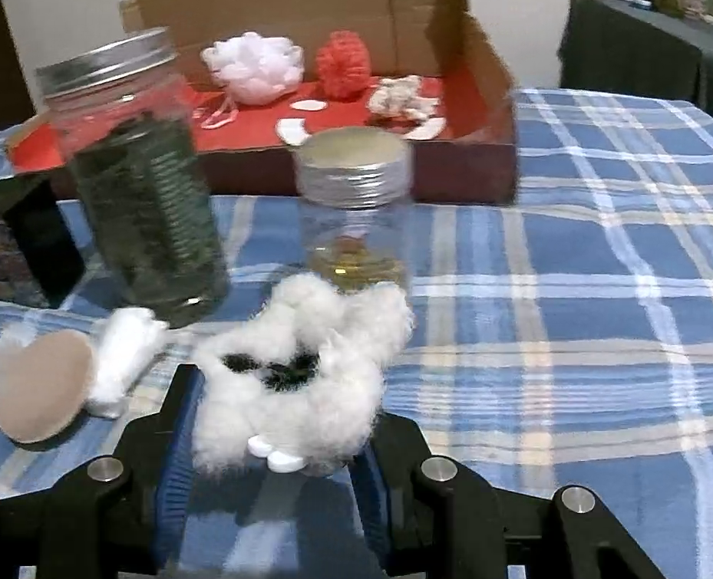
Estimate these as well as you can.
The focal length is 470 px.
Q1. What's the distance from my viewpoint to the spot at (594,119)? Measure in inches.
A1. 14.5 in

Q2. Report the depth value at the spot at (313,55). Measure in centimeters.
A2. 45.7 cm

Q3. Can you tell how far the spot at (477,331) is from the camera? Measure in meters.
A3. 0.192 m

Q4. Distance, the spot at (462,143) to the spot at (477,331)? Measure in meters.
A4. 0.103 m

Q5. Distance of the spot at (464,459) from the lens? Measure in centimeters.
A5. 14.9 cm

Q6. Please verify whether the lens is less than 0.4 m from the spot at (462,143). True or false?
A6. true

